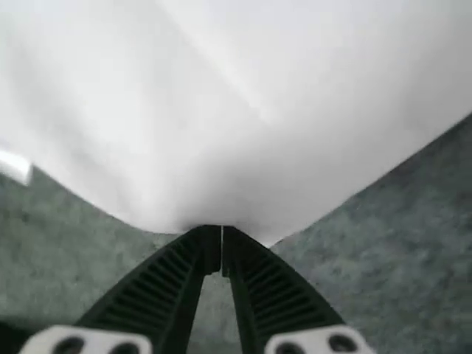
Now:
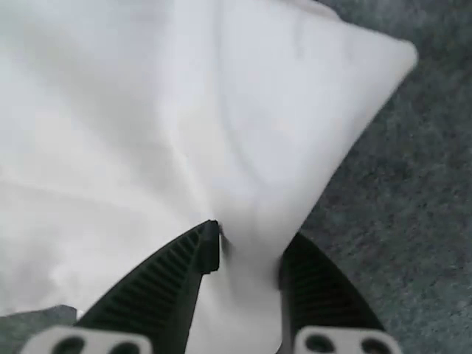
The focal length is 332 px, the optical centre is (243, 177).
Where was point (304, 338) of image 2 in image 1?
on the gripper
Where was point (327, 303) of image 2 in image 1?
on the gripper
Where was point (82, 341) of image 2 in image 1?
on the gripper
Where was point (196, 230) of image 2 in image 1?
moved
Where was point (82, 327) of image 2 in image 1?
on the gripper
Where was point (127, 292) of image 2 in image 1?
on the gripper
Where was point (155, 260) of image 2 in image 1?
on the gripper
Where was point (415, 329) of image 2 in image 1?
out of view
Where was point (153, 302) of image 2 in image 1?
on the gripper
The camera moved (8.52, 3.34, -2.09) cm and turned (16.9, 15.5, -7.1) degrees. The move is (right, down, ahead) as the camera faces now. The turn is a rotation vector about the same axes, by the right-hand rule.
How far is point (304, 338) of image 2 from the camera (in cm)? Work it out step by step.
In image 1: it moves with the camera, so can't triangulate
Estimated depth ≈ 7.3 cm
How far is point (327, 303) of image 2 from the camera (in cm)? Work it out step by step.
In image 1: it moves with the camera, so can't triangulate
Estimated depth ≈ 8.9 cm
